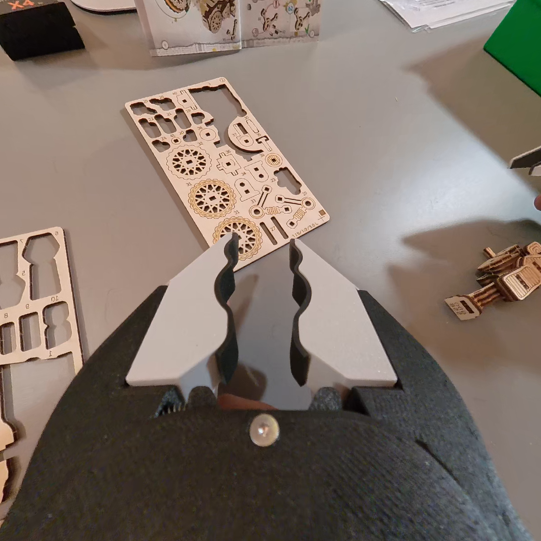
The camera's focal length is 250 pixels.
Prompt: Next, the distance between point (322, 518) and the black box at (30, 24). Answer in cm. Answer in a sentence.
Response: It comes to 32.8 cm.

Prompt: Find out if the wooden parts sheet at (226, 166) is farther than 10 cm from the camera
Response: Yes

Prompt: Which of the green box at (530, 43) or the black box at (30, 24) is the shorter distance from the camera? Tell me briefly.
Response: Looks like the black box.

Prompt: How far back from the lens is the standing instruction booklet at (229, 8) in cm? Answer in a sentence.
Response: I'd say 20.8 cm.

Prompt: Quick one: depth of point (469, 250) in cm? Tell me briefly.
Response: Around 19.9 cm.

